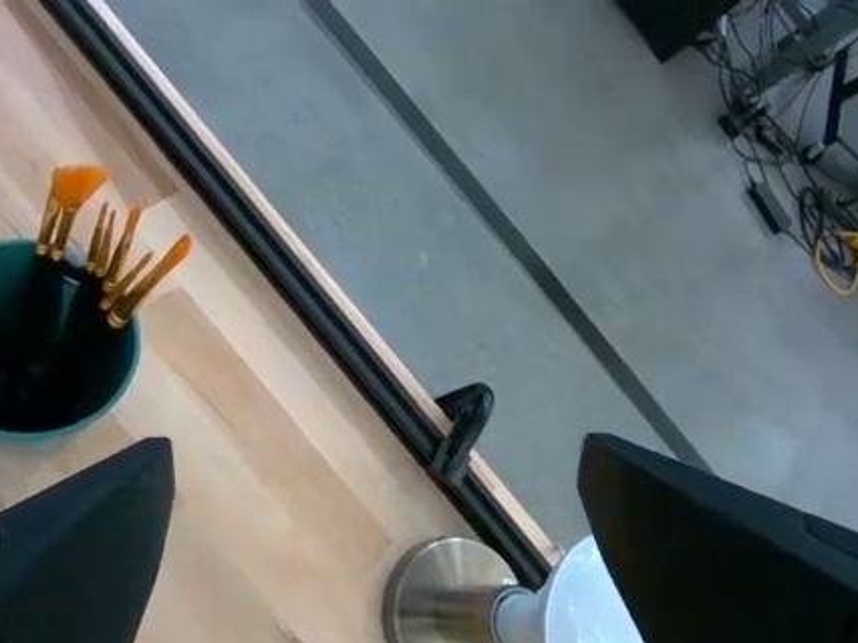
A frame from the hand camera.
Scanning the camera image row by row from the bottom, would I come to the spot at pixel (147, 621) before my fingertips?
yes
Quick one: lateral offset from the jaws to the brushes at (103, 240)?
10.7 cm to the left
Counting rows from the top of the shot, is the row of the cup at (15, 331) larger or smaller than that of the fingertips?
smaller
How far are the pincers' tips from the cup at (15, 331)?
25.4 cm
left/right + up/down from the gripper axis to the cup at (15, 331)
15.9 cm to the left and 4.0 cm down
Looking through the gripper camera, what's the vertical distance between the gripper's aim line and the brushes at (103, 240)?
0.5 cm up
